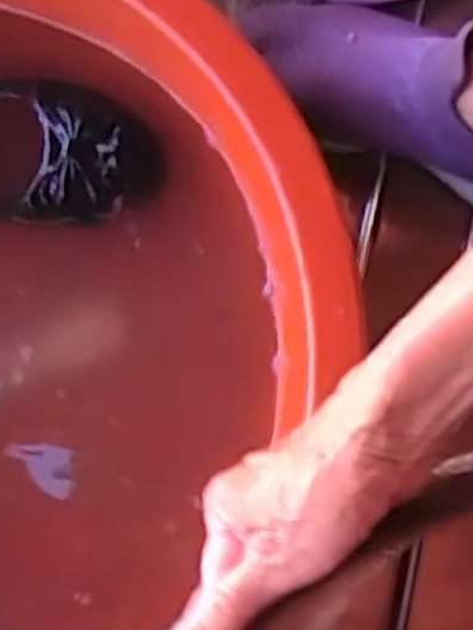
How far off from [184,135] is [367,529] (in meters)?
0.28

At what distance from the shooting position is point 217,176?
21.24 inches

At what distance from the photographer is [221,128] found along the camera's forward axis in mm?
530

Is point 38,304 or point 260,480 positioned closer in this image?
point 260,480

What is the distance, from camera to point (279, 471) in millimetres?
369

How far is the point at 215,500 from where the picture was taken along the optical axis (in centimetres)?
40.3

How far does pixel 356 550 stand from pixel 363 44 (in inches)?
12.86

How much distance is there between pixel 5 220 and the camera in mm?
538

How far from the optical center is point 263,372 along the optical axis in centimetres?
53.0

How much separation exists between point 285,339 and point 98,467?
0.13 metres

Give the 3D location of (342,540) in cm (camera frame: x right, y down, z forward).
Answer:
(4.0, 8.5, 36.2)

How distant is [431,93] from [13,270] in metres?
0.26

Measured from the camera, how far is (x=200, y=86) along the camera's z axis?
0.52 m

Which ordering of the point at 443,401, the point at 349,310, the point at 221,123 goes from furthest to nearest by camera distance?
the point at 221,123, the point at 349,310, the point at 443,401

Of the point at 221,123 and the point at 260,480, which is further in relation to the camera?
the point at 221,123

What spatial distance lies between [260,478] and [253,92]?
0.23 m

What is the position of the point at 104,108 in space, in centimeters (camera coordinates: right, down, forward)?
(-8.1, -12.6, 55.1)

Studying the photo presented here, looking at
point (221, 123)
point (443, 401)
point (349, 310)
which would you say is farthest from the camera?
point (221, 123)

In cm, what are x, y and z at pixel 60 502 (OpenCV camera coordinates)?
(-9.8, 10.4, 51.6)

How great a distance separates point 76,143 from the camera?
528 millimetres

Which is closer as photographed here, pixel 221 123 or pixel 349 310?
pixel 349 310

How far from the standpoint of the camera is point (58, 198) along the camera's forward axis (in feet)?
1.74

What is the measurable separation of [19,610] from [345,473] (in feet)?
0.80
